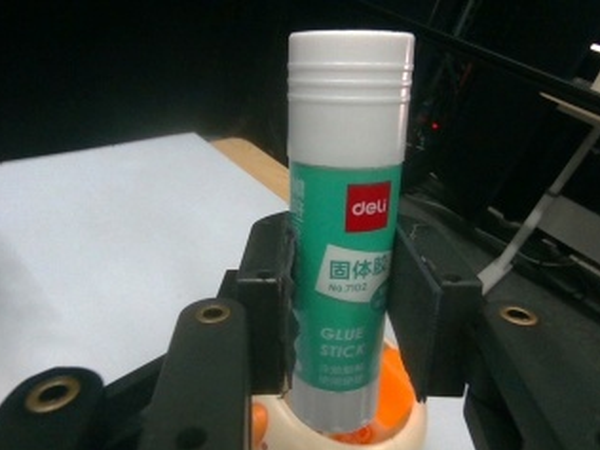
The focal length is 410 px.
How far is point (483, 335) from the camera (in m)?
0.067
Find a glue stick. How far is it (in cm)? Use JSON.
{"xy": [348, 63], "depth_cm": 7.5}
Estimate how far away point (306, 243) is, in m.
0.089
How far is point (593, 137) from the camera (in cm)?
135.8
